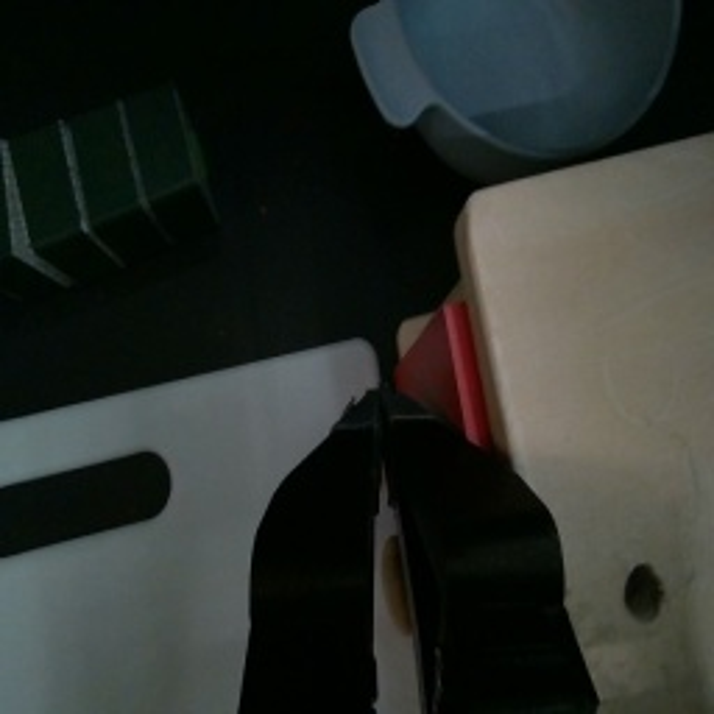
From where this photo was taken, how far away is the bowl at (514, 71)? About 0.240 m from the camera.
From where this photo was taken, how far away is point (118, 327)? About 0.206 m from the camera.
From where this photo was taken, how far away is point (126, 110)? About 0.182 m from the camera.
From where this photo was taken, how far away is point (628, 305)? About 0.107 m from the camera.
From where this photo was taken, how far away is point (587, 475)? About 0.100 m from the camera.
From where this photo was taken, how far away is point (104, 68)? About 0.234 m from the camera.
